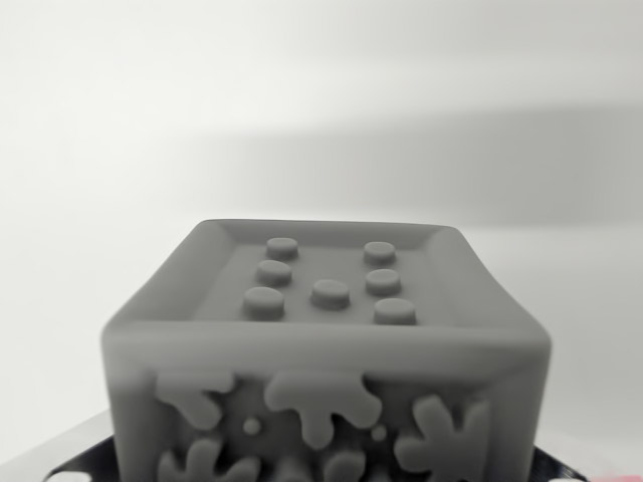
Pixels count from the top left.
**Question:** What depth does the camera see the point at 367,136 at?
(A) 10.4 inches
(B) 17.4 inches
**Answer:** A

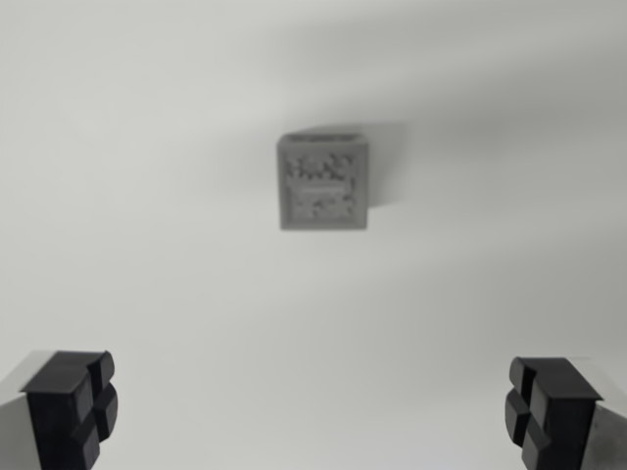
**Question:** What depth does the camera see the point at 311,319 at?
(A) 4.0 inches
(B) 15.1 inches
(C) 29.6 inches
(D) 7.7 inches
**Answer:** B

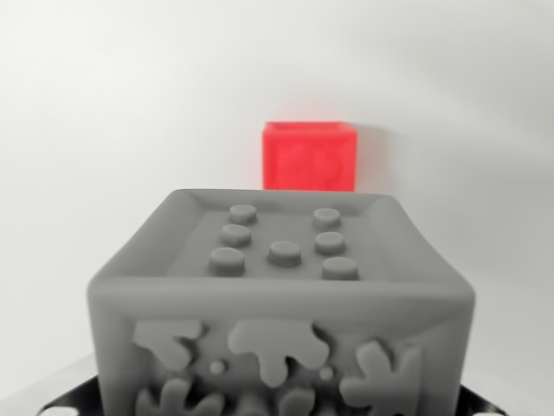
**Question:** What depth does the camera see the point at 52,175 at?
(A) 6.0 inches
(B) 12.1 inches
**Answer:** B

